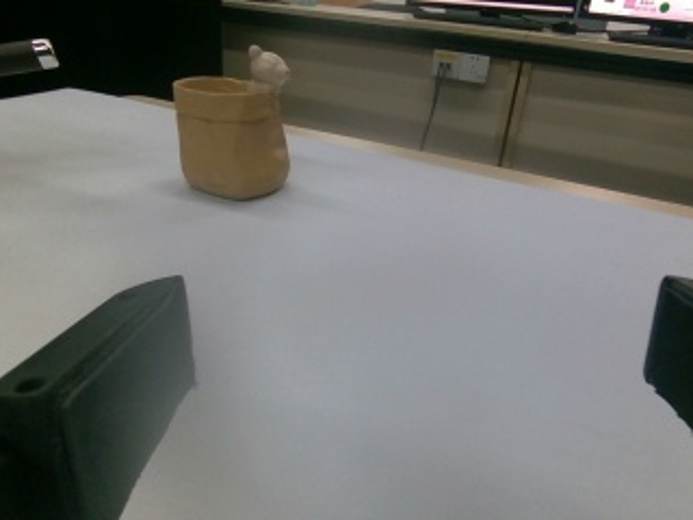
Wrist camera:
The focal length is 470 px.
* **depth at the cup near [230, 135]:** 34 cm
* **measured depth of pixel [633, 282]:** 28 cm
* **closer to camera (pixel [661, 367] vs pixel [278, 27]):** pixel [661, 367]
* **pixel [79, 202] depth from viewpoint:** 35 cm
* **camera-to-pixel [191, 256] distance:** 29 cm
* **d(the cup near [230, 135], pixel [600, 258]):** 27 cm
